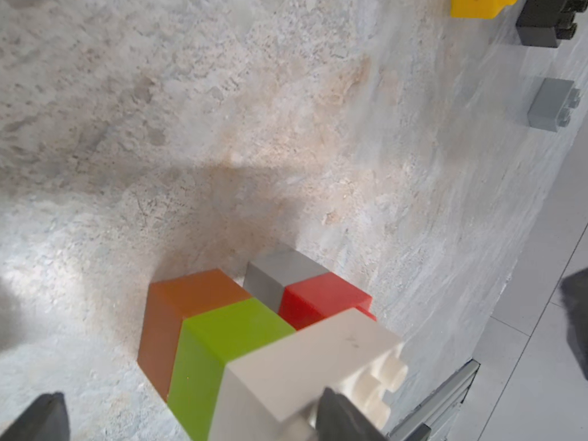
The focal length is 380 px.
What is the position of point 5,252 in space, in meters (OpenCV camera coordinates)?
(-0.066, 0.007, 0.075)

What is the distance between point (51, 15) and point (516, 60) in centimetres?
31.2

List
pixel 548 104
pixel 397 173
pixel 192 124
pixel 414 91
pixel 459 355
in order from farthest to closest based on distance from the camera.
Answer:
1. pixel 459 355
2. pixel 548 104
3. pixel 397 173
4. pixel 414 91
5. pixel 192 124

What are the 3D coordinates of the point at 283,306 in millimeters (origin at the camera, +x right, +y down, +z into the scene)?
(-6, 29, 143)

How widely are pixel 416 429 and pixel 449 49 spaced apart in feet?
1.472

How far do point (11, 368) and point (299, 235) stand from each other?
0.116 m

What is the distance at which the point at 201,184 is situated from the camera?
0.116 meters

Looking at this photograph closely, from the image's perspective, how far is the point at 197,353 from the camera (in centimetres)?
10.3

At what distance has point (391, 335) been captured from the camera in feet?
0.446

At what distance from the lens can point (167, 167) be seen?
10.3 centimetres

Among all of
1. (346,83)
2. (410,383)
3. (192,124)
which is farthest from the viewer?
(410,383)

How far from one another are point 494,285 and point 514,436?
0.322 m

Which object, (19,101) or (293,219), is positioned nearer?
(19,101)

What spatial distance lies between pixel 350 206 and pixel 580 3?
0.202 m

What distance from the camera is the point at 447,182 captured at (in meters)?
0.293

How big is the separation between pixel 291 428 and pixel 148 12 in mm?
96

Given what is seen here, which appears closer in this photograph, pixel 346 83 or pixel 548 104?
pixel 346 83

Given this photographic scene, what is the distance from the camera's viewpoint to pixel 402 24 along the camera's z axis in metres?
0.171

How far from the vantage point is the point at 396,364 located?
0.130m

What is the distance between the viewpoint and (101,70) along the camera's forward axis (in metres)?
0.078

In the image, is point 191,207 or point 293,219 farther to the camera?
point 293,219

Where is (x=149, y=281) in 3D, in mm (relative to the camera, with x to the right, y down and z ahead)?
(-45, 18, 114)

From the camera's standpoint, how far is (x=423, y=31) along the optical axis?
0.187 meters
